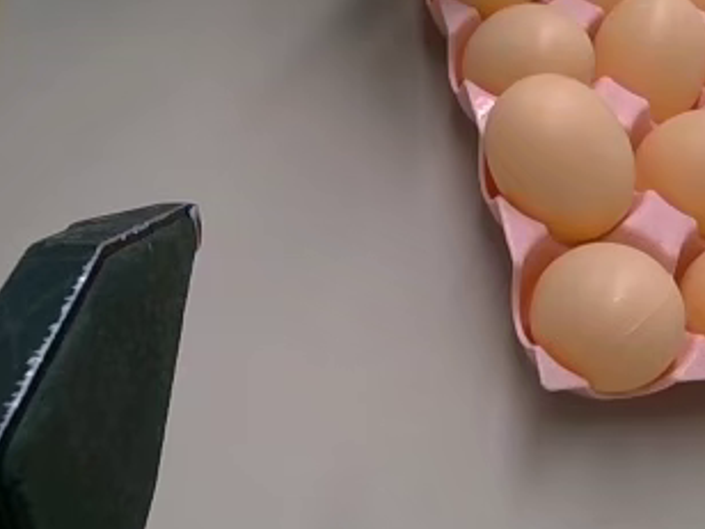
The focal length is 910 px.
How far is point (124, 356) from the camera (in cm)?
7.7
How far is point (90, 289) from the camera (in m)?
0.07
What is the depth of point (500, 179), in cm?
25.6
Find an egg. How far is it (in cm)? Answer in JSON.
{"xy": [605, 312], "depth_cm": 22.4}
